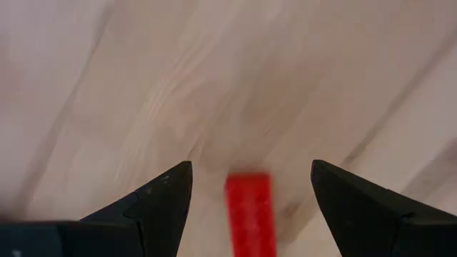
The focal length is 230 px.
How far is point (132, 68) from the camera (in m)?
0.161
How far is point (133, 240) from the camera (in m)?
0.054
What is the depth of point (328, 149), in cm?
16.4
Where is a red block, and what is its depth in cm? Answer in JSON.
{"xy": [249, 213], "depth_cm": 16.2}
